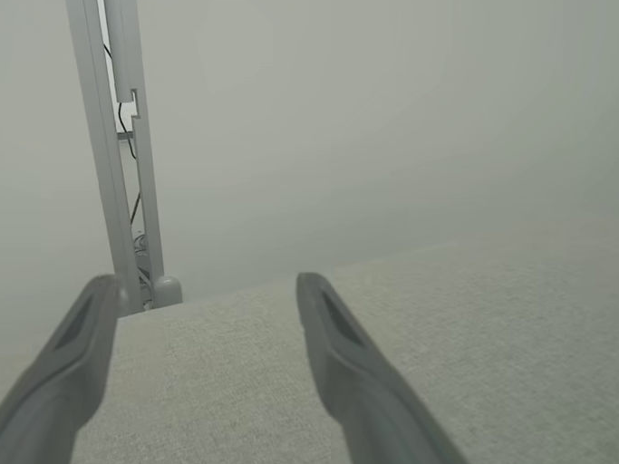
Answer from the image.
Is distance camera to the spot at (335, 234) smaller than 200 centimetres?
Yes.

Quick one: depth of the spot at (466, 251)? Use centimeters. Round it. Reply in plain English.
The spot at (466, 251) sits about 47 centimetres away.

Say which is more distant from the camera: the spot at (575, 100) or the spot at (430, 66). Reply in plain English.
The spot at (575, 100) is further.

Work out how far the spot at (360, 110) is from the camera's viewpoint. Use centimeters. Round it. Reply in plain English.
67 centimetres, roughly.

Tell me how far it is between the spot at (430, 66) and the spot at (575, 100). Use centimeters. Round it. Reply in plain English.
approx 32 centimetres

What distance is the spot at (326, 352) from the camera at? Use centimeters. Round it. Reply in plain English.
Close to 9 centimetres.

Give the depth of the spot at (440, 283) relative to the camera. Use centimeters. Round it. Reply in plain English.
Looks like 39 centimetres.

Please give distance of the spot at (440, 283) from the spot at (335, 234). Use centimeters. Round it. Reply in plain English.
35 centimetres

